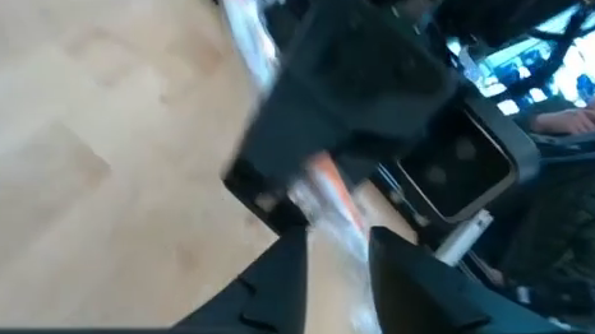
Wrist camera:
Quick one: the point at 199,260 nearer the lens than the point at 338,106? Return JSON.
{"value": false}
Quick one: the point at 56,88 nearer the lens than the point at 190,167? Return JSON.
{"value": true}
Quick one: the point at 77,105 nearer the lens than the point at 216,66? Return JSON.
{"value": true}
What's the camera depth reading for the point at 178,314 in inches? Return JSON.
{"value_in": 11.0}
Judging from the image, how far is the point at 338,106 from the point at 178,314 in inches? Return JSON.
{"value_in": 8.3}
